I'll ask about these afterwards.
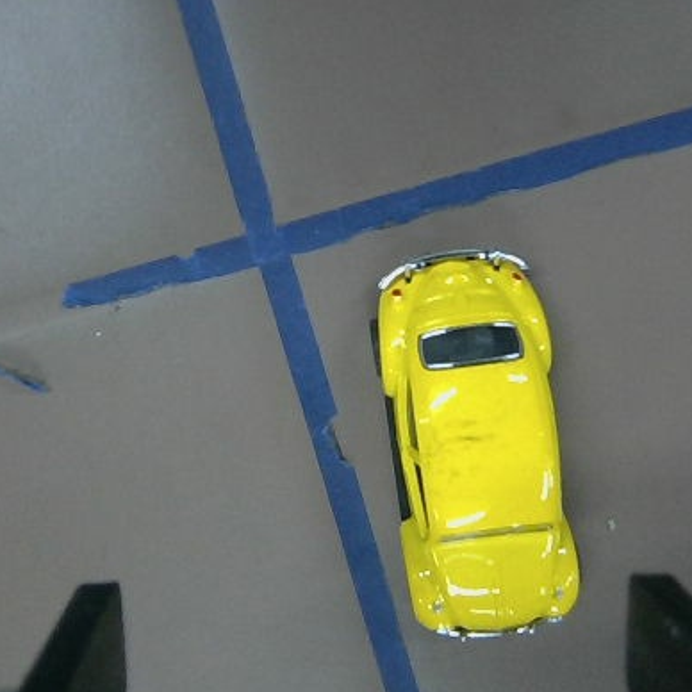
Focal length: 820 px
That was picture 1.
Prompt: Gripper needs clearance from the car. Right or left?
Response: left

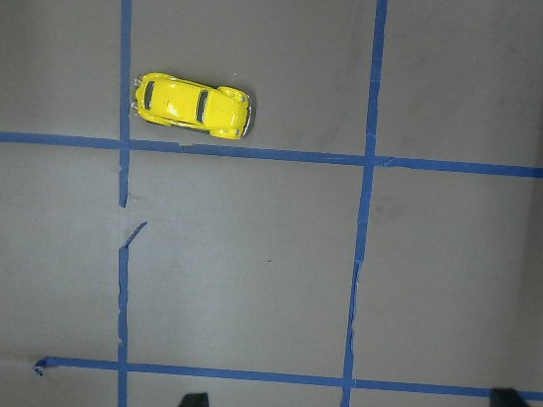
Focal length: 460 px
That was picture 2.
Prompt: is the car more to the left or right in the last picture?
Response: left

